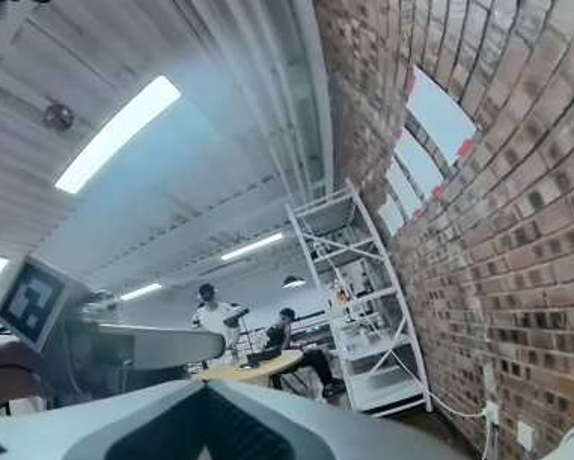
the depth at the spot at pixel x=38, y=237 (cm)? 198.5
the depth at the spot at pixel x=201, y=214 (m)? 3.421
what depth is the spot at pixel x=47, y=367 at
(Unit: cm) 8.0
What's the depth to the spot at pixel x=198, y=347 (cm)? 14.5
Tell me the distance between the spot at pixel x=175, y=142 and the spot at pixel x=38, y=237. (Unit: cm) 257.3
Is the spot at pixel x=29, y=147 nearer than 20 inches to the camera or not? No.
